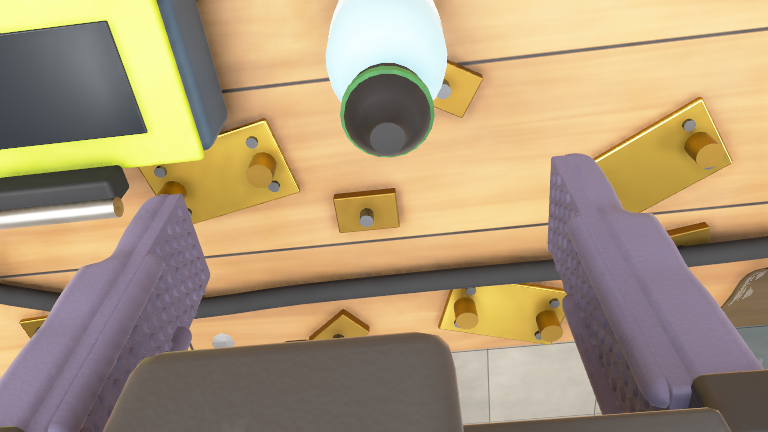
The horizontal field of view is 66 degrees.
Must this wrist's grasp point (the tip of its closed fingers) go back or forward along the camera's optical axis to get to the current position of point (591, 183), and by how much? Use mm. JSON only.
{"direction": "back", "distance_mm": 25}

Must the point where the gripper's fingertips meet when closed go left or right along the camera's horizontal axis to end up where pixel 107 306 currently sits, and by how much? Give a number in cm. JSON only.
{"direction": "left", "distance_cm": 5.1}

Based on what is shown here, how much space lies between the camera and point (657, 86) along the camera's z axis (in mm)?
381

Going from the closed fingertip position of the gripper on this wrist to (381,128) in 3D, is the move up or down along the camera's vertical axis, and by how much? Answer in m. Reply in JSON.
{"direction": "up", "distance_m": 0.030}

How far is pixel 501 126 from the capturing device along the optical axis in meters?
0.40

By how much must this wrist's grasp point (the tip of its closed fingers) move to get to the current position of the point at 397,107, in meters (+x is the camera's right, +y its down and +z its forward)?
(0.009, -0.039, 0.045)

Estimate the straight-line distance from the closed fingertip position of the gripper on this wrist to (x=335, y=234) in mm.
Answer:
288

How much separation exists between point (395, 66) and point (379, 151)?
0.03 metres

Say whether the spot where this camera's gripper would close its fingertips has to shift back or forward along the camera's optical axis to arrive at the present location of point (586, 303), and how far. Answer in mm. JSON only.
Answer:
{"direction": "back", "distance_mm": 34}

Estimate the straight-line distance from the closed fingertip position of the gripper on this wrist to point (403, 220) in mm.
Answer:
280

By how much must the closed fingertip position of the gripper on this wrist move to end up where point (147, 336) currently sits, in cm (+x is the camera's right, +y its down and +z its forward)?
(-4.8, 2.5, -3.1)

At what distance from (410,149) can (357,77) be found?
1.31 inches

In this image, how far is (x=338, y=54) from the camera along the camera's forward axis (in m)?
0.25

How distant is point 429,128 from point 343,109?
33 millimetres

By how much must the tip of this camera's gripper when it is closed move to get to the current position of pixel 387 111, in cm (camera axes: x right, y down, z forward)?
(0.5, -3.7, 4.4)

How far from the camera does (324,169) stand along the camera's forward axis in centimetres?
41.4

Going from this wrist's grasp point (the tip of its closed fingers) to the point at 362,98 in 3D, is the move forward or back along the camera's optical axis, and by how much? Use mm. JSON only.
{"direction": "forward", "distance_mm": 49}

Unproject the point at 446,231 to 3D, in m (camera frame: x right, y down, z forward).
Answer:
(0.047, 0.012, 0.443)

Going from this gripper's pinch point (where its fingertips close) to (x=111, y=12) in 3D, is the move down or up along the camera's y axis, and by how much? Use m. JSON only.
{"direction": "up", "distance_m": 0.104}

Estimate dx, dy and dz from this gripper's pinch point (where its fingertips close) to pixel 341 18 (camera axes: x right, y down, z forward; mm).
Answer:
(-15, -88, 100)
